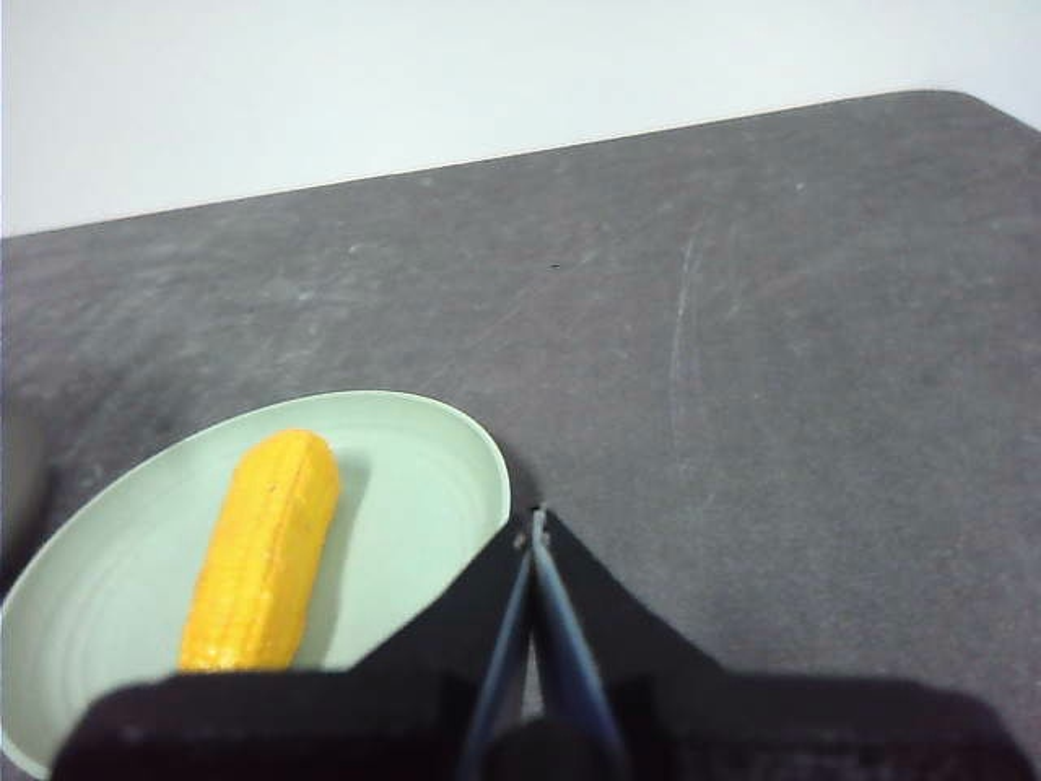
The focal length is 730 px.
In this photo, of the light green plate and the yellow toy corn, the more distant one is the light green plate.
